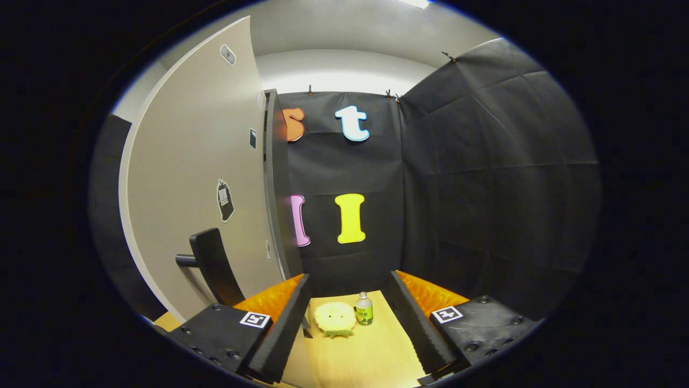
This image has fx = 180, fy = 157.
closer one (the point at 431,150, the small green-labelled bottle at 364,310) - The small green-labelled bottle at 364,310
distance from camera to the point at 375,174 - 100.6cm
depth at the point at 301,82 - 88.8cm
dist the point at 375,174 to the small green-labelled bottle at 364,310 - 80.0cm
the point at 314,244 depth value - 95.6cm
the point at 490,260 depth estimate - 48.0cm
